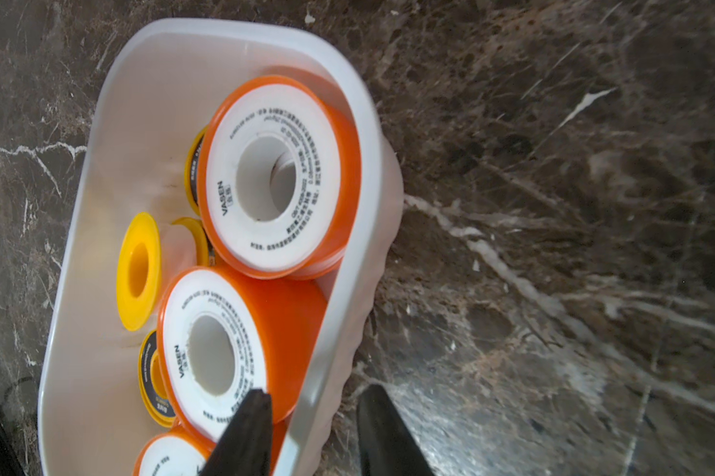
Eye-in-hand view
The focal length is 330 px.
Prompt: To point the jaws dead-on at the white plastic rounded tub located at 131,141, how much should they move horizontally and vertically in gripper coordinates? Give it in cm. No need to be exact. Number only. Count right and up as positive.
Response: [-10, 4]

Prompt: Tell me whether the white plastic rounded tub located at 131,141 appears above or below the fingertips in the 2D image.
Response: above

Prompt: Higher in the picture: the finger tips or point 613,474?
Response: the finger tips

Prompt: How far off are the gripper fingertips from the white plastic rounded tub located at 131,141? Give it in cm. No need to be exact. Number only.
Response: 16

